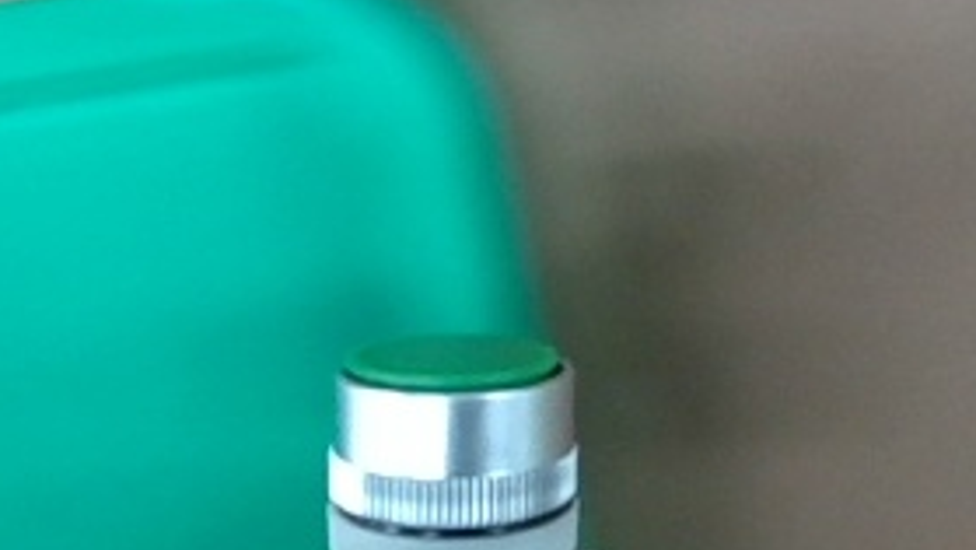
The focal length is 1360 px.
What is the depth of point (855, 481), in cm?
28.7
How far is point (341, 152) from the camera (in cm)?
26.8
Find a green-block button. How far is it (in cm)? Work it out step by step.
Pixel: (432, 362)
Endpoints: (348, 364), (561, 364)
Span in pixels = 561 - 348 = 213 px
True span ~ 2.3 cm
Distance = focal length * true span / span in pixels = 1360 * 2.3 / 213 = 14.7 cm
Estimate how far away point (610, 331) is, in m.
0.28
